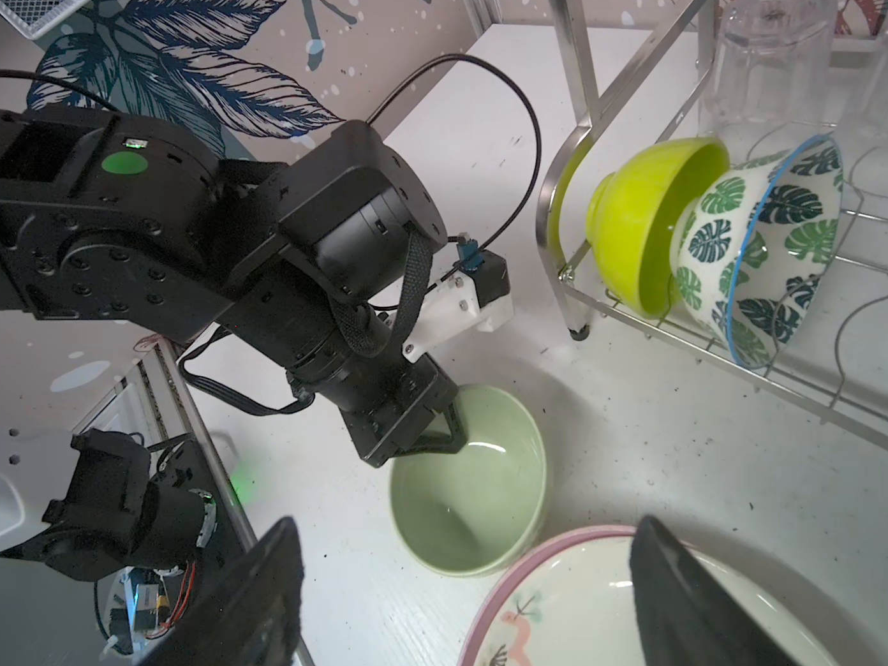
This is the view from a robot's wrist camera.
Swinging the camera right or left: which one points it more at the lime bowl at (633, 214)?
Right
Would you need to subtract from the lime bowl at (633, 214)'s x-coordinate to reach the centre's x?
Yes
